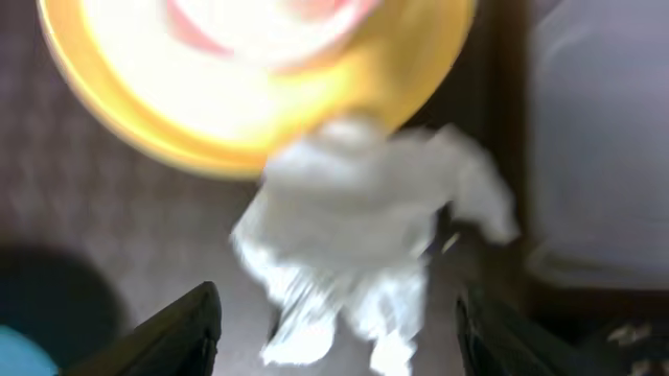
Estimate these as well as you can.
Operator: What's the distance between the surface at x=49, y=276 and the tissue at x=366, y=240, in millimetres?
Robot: ~139 millimetres
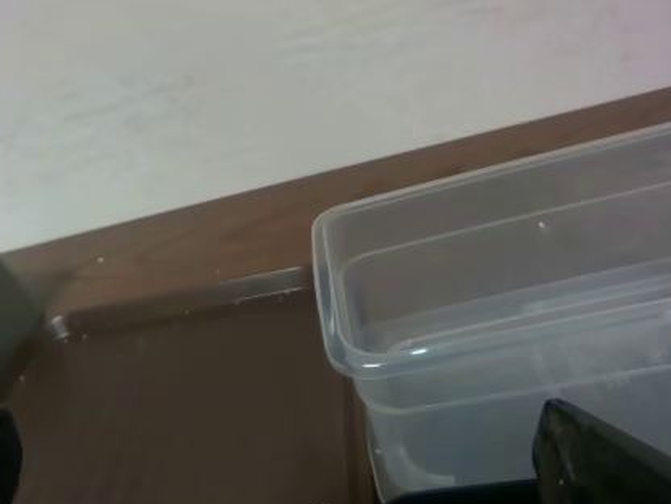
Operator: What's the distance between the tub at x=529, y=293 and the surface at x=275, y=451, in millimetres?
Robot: ~183 millimetres
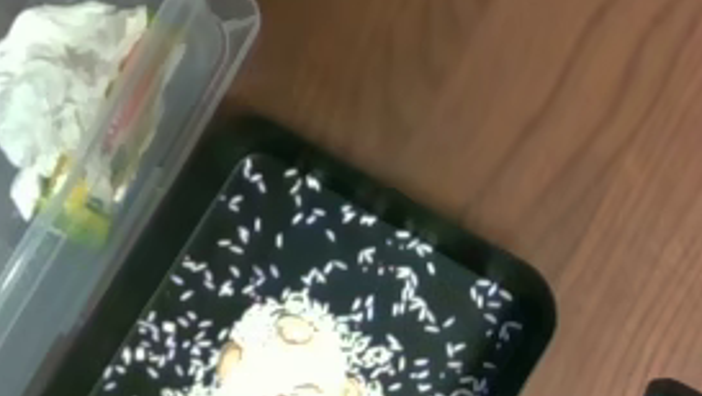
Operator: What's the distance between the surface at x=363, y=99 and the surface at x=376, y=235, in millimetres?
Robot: ~76 millimetres
